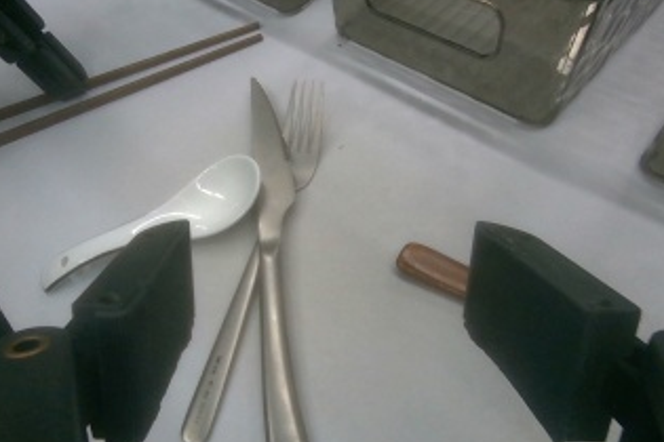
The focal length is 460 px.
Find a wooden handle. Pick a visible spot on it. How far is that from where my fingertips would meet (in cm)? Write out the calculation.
Where the fingertips would meet: at (324, 246), depth ≈ 11.2 cm
Wooden handle: at (424, 264), depth ≈ 20.7 cm
Forward = object depth - fingertip depth = 20.7 - 11.2 = 9.5 cm
Right of the fingertips ≈ 5.3 cm
Down from the fingertips ≈ 1.4 cm
Distance = √(forward² + right² + down²) = √(9.5² + 5.3² + 1.4²) = 11.0 cm
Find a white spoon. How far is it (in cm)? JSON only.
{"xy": [216, 198], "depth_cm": 24.2}
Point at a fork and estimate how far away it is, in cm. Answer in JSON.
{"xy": [302, 129], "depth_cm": 27.0}
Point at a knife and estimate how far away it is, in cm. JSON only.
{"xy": [270, 150], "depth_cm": 25.6}
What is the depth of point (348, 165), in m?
0.25
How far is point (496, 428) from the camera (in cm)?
17.6
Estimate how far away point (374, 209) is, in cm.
23.6
